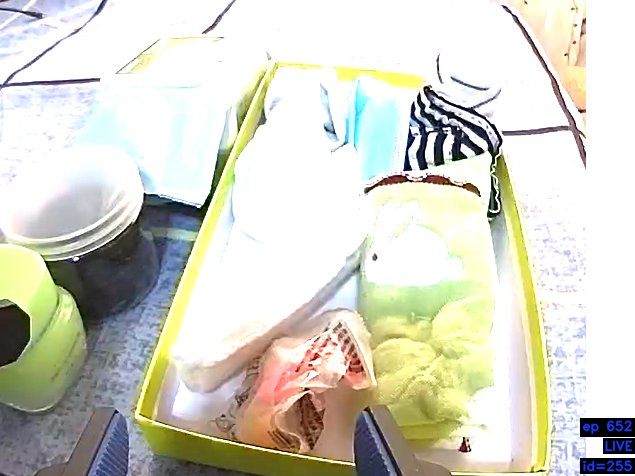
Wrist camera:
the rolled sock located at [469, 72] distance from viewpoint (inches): 11
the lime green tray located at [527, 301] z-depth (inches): 9
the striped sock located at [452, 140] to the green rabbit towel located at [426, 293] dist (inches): 5
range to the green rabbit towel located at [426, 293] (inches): 8
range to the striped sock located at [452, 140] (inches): 11
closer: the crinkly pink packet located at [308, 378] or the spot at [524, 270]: crinkly pink packet located at [308, 378]
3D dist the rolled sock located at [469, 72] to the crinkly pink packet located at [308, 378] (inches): 8
